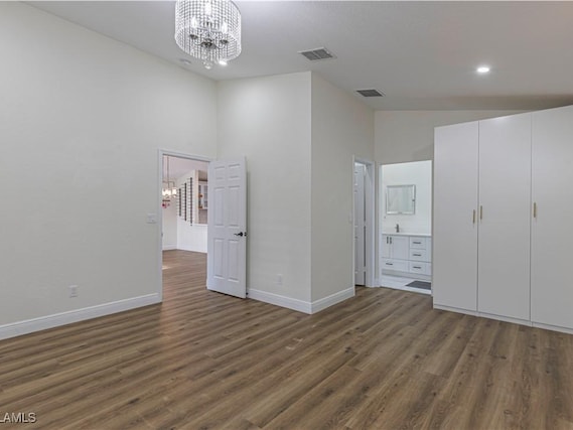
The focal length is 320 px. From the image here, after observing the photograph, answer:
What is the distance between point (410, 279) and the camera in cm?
651

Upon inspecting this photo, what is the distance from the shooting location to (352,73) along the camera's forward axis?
4.10 metres

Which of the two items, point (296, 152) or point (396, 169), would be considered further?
point (396, 169)

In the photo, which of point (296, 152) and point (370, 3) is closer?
point (370, 3)

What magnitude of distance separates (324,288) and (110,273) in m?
2.76

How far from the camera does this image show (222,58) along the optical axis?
2.73m

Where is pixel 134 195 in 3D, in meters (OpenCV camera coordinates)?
(-1.98, -0.25, 4.25)

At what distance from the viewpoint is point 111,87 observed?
400 centimetres

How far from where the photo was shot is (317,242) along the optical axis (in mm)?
4368

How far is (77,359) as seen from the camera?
2873mm

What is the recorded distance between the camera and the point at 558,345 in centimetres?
326

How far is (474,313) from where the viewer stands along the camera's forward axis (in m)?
4.16

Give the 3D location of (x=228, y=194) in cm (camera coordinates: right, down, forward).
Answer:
(-91, -31, 506)

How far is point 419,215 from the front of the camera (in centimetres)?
708

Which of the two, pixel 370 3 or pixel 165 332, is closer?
pixel 370 3

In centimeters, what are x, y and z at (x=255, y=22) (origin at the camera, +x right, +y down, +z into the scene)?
(-30, -184, 310)

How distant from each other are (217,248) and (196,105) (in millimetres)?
2258

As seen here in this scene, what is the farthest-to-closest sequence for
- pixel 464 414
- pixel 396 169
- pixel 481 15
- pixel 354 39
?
pixel 396 169
pixel 354 39
pixel 481 15
pixel 464 414

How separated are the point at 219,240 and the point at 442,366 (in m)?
3.54

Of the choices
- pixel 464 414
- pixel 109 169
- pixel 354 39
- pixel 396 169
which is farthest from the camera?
pixel 396 169

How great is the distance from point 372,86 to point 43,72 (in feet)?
12.8

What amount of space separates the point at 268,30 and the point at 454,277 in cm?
374

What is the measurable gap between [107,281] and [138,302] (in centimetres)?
53
